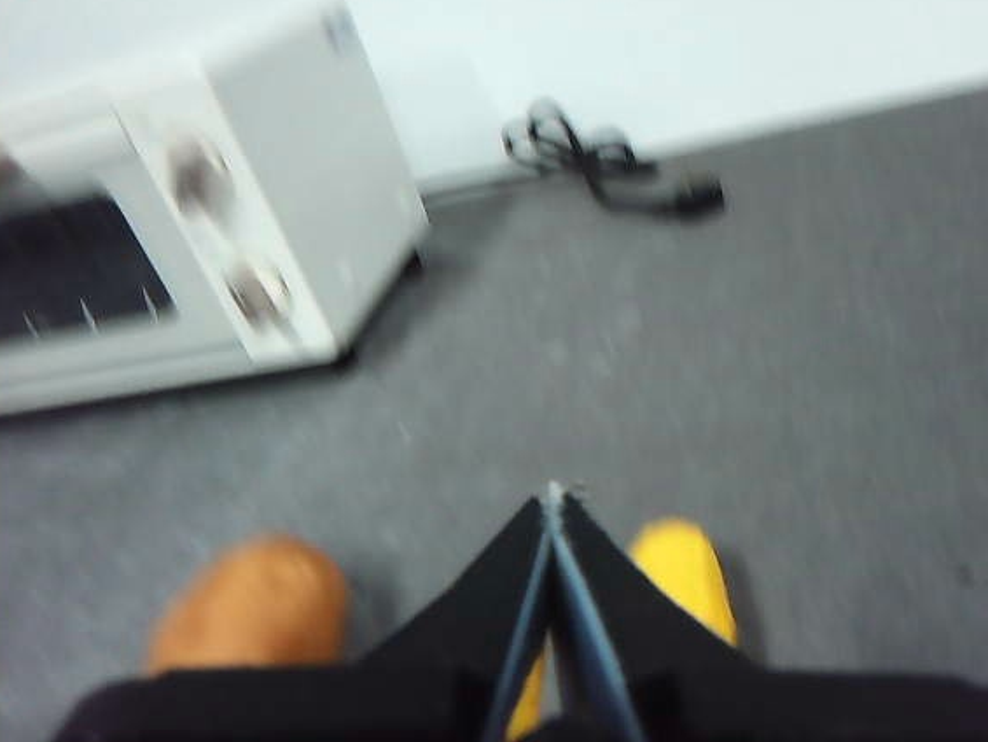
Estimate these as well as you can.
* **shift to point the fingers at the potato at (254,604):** left 109 mm; down 115 mm
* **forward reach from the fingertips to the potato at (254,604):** 123 mm
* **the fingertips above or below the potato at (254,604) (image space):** above
